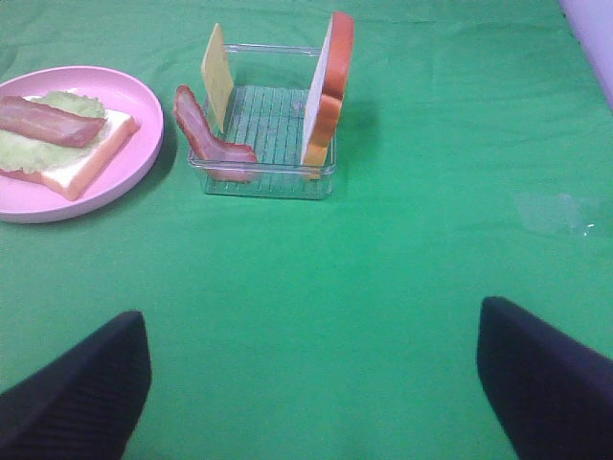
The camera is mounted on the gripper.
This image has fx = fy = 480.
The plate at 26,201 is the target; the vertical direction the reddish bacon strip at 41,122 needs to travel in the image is down.
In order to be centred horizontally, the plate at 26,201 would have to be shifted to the right.
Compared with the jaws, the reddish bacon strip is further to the left in the image.
